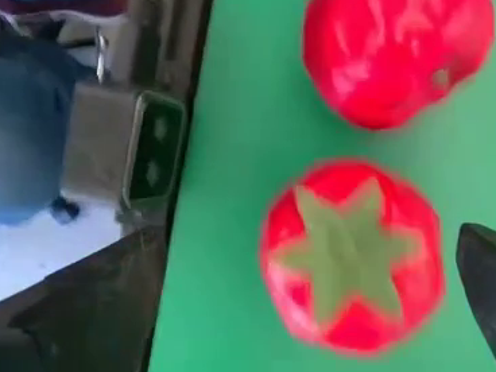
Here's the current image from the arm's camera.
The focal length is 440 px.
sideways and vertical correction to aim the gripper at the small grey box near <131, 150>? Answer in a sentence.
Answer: Getting the TCP in line with the small grey box near <131, 150> takes 6.2 centimeters to the left and 0.7 centimeters up.
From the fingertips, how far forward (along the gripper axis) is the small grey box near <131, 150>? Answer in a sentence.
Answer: Projected onto the approach axis, the distance from the fingertips to the small grey box near <131, 150> comes to 5.8 centimeters.
